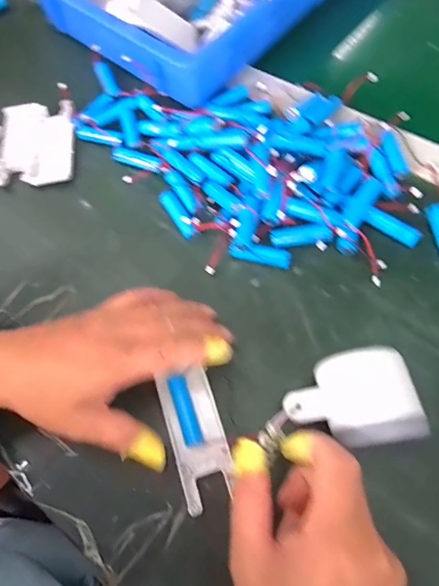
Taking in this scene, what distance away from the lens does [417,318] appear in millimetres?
335

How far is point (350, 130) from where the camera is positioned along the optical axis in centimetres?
37.9

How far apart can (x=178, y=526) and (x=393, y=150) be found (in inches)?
14.00

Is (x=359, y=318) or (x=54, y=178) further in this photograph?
(x=54, y=178)

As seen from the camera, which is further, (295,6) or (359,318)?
(295,6)

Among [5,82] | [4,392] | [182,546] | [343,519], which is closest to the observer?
[343,519]

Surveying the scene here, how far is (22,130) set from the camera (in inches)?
16.21

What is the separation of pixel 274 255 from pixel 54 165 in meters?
0.241

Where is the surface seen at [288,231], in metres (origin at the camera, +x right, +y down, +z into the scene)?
(0.059, -0.055, 0.357)

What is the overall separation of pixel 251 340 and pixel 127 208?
171 mm

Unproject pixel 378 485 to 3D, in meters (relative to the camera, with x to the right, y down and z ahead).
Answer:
(0.107, 0.129, 0.298)

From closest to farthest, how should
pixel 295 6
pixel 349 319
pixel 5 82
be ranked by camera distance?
pixel 349 319, pixel 295 6, pixel 5 82

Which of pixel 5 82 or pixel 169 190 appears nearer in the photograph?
pixel 169 190

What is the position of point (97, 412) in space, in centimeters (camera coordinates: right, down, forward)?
(-8.2, 7.9, 27.3)

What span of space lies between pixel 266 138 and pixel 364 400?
0.242 m

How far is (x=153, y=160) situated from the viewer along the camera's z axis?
0.394 m

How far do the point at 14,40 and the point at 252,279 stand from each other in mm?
527

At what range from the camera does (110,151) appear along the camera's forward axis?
0.403m

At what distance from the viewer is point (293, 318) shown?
34.2 centimetres

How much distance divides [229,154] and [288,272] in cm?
12.3

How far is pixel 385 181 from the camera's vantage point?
14.49 inches

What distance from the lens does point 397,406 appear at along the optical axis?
265 mm

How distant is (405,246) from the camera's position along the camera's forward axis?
35.7cm
